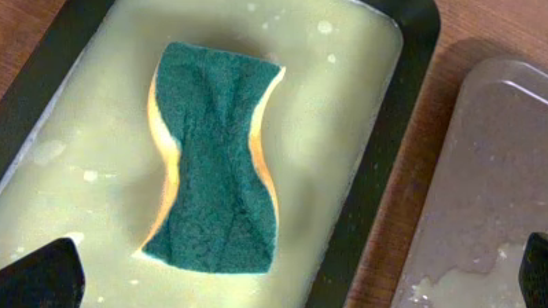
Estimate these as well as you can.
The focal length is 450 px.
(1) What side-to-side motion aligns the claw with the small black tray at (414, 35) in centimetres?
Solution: 7.1 centimetres to the right.
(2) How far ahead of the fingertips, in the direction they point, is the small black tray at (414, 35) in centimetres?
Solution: Approximately 21.1 centimetres.
